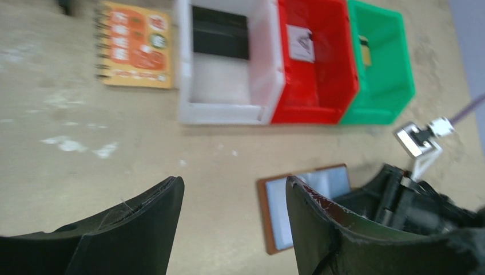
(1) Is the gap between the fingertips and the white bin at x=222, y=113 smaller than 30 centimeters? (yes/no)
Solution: Yes
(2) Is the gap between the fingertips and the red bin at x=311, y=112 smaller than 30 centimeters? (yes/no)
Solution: Yes
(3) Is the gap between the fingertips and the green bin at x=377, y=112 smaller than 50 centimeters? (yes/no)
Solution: Yes
